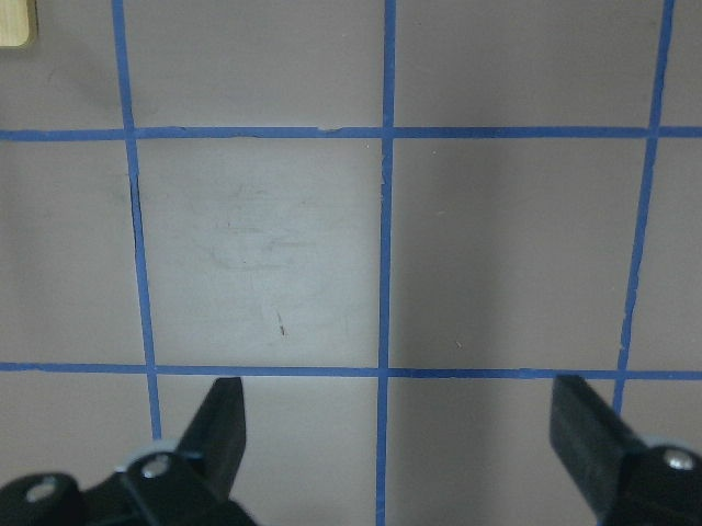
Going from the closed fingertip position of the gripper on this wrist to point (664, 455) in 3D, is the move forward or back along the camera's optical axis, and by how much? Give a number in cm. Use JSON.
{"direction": "back", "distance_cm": 5.9}

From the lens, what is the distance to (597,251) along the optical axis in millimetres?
487

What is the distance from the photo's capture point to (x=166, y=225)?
493 mm

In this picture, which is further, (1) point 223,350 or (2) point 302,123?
(1) point 223,350

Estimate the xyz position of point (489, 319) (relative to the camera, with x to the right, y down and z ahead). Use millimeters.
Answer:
(128, 58, 506)

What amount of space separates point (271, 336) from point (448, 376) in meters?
0.183

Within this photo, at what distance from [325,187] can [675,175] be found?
322 mm

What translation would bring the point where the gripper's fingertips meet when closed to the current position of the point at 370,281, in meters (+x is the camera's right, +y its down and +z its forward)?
(-0.001, -0.019, 0.341)

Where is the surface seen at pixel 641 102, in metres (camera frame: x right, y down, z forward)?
(0.250, -0.141, 0.455)

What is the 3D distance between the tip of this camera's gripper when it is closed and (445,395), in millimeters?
387

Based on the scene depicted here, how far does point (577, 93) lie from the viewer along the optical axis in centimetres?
45.5

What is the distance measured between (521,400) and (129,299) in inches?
16.07

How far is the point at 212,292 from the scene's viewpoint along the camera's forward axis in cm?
50.7

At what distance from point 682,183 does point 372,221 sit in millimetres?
288

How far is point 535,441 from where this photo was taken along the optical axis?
53.5 centimetres

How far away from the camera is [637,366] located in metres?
0.513

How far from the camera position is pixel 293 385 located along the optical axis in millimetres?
528

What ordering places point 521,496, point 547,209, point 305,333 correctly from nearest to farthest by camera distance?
1. point 547,209
2. point 305,333
3. point 521,496

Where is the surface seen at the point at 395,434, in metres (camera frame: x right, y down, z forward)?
(0.037, 0.182, 0.537)

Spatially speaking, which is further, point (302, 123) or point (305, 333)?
point (305, 333)

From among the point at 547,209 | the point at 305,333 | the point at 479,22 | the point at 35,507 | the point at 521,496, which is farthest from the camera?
the point at 521,496

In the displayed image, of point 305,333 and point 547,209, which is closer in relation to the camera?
point 547,209

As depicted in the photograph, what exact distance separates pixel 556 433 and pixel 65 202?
49.6cm

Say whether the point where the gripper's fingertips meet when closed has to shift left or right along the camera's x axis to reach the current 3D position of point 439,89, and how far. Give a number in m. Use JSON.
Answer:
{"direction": "right", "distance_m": 0.059}

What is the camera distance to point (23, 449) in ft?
1.816

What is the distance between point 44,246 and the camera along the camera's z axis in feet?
1.642

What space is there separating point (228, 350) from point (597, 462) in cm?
44.8
